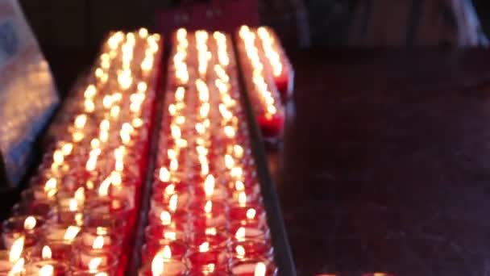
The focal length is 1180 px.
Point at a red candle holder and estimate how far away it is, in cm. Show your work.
Pixel: (251, 249)
Opposite edges: (230, 248), (272, 249)
Apparent size = sqrt((272 - 230)^2 + (249 - 248)^2) = 42 px
Real size: about 5.3 cm
Distance from the camera = focal length * real size / apparent size = 1180 * 5.3 / 42 = 148.9 cm
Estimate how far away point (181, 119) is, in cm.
197.4
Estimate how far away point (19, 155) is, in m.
1.869
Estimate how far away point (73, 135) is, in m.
1.882
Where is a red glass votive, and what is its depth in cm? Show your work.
Pixel: (98, 240)
Opposite edges: (76, 238), (122, 242)
Apparent size = sqrt((122 - 76)^2 + (242 - 238)^2) = 46 px
Real size: about 5.7 cm
Distance from the camera = focal length * real size / apparent size = 1180 * 5.7 / 46 = 146.2 cm
